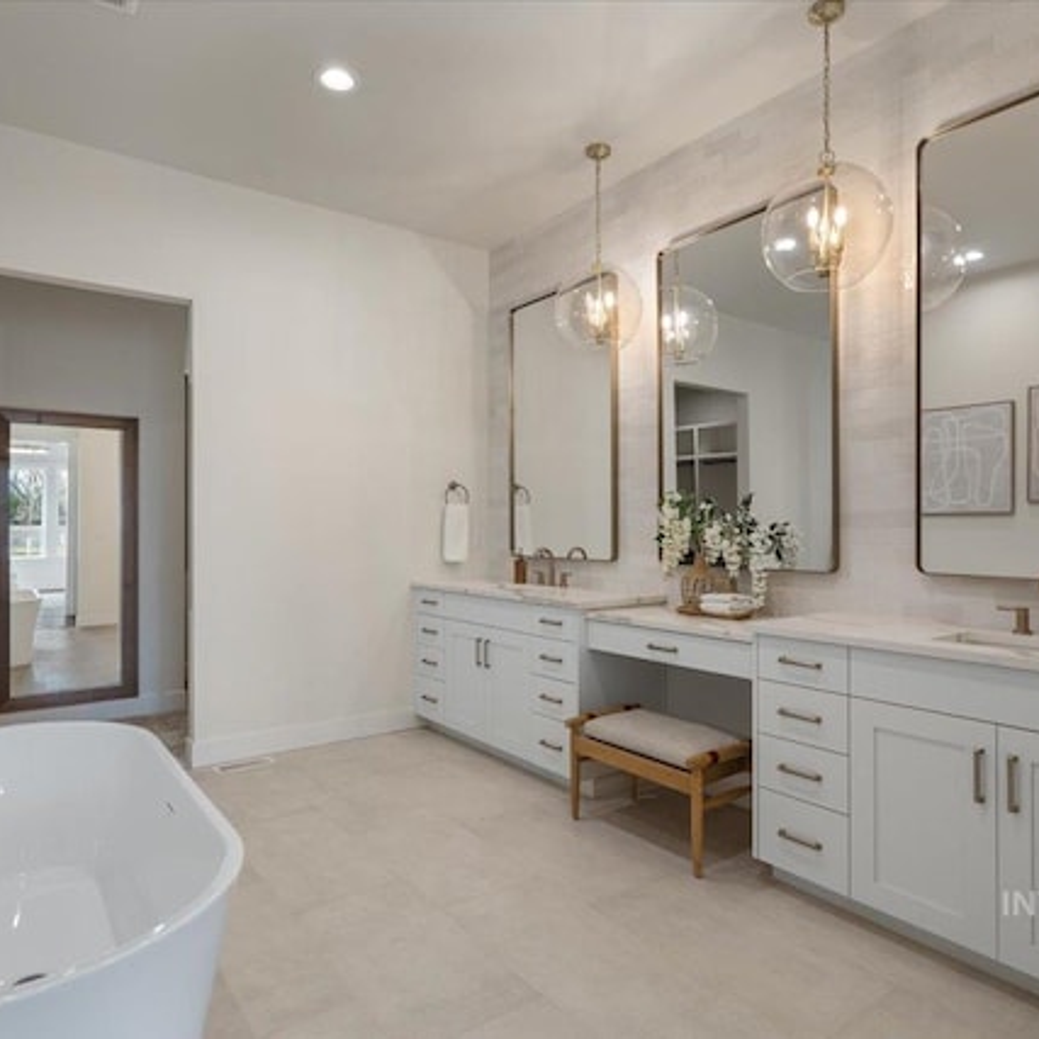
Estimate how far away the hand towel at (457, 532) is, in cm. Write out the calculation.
Endpoints: (456, 501), (455, 563)
Physical size ≈ 39.6 cm
Size in the image = √((456 − 455)² + (563 − 501)²) = 62 px
Focal length ≈ 750 px
Distance from the camera = focal length × physical size / size in the image = 750 × 39.6 / 62 = 479.0 cm
